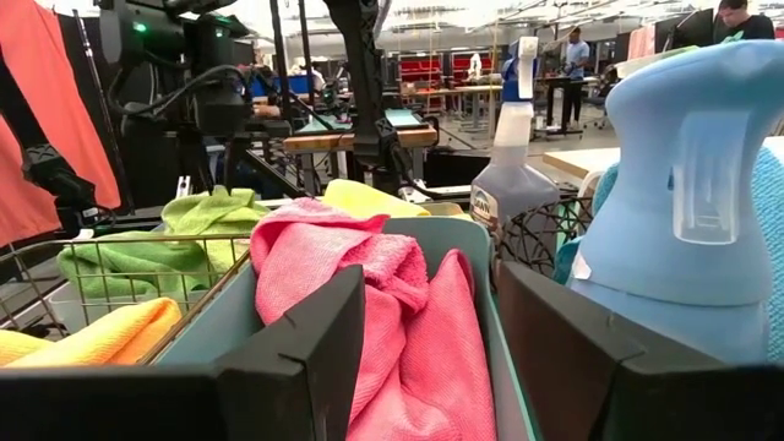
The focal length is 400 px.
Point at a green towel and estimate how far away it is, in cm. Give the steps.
Location: (145, 256)
Opposite edges: (59, 264), (207, 266)
Span in pixels = sqrt((207 - 59)^2 + (266 - 264)^2) = 148 px
Real span ≈ 12.7 cm
Depth = focal length * real span / span in pixels = 400 * 12.7 / 148 = 34.3 cm
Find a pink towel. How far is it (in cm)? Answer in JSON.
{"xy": [423, 396], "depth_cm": 27.8}
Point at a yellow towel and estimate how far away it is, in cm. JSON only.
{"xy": [352, 196], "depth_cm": 52.3}
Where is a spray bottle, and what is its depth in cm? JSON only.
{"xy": [512, 189], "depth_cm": 43.7}
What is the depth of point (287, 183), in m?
0.757
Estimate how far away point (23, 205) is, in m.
2.889
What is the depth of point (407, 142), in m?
2.117
